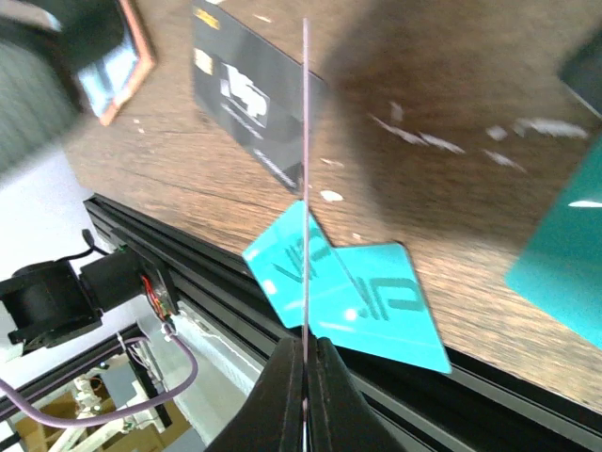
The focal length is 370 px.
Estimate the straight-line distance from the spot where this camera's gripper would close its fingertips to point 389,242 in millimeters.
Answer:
56

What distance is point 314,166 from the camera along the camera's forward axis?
0.146m

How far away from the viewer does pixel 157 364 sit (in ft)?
2.807

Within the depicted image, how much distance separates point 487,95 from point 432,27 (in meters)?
0.022

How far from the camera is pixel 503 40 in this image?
80mm

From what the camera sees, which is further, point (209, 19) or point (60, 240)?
point (60, 240)

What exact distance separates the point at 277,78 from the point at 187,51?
70 mm

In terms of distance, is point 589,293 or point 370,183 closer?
point 589,293

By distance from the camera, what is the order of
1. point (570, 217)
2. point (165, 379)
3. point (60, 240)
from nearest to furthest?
point (570, 217) → point (60, 240) → point (165, 379)

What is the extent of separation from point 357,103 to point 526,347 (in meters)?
0.090

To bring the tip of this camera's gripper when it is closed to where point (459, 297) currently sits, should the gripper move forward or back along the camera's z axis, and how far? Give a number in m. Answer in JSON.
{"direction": "forward", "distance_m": 0.024}

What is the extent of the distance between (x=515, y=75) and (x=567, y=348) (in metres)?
0.073

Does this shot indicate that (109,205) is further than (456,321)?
Yes

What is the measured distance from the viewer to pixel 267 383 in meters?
0.068

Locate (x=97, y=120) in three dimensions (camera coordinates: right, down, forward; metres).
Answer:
(-0.204, -0.107, 0.368)

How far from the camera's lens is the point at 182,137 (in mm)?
231

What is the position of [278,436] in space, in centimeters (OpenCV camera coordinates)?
(-0.3, 3.1, 5.4)

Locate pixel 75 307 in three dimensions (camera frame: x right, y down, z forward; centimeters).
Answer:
(-24.4, 8.9, 39.8)

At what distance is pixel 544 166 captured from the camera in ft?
0.277

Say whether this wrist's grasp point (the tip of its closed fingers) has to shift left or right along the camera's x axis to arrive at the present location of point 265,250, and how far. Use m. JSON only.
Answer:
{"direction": "left", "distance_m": 0.021}

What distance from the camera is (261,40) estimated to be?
0.139 meters

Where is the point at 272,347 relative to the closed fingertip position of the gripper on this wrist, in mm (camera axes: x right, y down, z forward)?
(-20, 51, 162)

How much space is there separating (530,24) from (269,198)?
0.127 m

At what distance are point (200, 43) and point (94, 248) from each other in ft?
1.446

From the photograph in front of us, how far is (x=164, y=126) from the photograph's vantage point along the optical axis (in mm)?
245

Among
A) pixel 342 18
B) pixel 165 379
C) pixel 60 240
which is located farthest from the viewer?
pixel 165 379

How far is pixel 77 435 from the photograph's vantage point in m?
1.162
